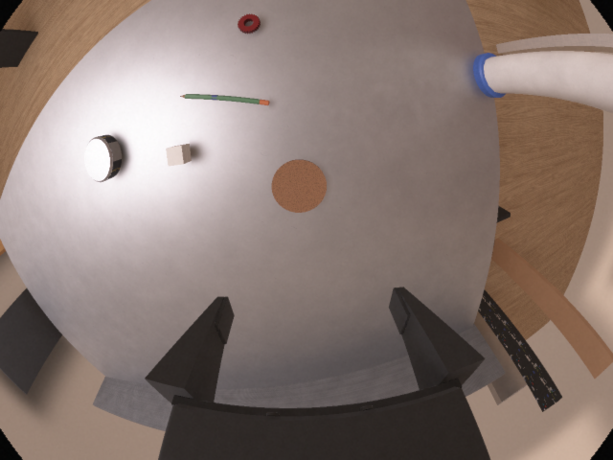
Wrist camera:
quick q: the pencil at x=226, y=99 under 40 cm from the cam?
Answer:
Yes.
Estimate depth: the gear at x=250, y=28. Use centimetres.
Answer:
Roughly 22.7 cm.
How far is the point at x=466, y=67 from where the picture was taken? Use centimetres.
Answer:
About 25.8 cm.
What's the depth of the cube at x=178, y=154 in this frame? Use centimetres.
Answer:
Its depth is about 28.8 cm.
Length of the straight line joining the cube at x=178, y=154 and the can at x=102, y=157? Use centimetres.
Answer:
Approximately 16.3 cm.
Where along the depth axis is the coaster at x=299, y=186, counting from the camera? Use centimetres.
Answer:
Around 34.7 cm.
